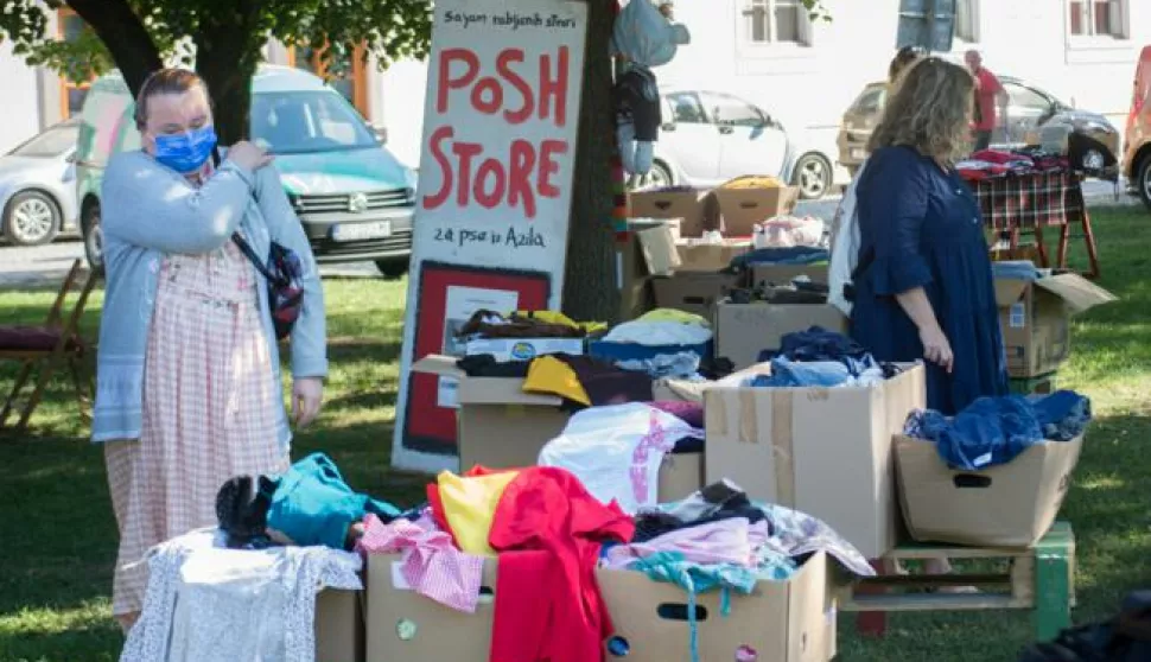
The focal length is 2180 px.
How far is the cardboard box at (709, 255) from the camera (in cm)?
1122.7
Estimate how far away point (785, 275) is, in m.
9.102
